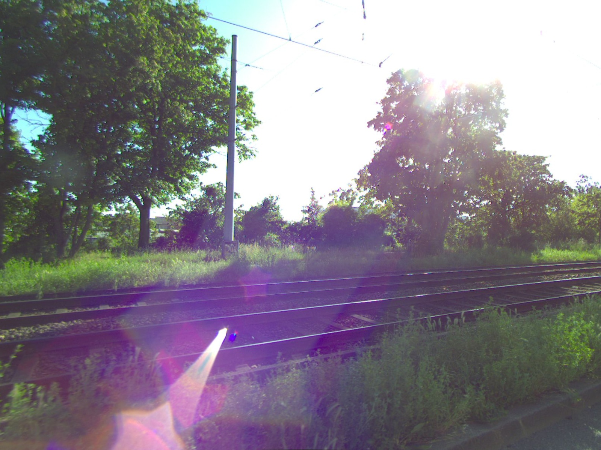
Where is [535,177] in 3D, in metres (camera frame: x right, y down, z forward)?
(25.68, -5.04, 40.03)

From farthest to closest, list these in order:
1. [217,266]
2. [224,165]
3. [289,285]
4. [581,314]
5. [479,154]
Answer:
[479,154] → [224,165] → [217,266] → [289,285] → [581,314]

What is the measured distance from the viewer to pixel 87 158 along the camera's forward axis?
14.4 m

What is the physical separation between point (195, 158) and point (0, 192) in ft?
28.5

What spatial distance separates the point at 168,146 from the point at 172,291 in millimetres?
11500

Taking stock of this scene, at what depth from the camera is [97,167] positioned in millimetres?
15050

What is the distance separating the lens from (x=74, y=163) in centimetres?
1456

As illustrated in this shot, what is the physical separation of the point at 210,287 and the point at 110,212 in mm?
23857

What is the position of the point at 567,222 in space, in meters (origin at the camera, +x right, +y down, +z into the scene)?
(34.06, -0.31, 46.69)

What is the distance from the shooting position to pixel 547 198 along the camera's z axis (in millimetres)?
36717

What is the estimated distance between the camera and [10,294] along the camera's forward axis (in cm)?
736

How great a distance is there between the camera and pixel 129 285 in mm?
8442

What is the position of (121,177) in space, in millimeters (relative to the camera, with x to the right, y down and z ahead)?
(-7538, -1932, 15757)

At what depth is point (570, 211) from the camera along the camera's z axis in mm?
38850

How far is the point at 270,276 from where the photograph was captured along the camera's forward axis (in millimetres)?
10103

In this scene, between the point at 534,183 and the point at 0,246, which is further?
the point at 534,183

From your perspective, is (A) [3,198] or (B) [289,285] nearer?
(B) [289,285]

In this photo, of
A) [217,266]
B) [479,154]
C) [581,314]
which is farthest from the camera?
[479,154]

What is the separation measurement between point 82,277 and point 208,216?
1833 cm

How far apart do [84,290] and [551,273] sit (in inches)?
509

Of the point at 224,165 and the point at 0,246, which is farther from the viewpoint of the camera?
the point at 224,165

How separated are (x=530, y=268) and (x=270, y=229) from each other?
60.9 ft

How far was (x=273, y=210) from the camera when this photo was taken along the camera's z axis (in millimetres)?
28795
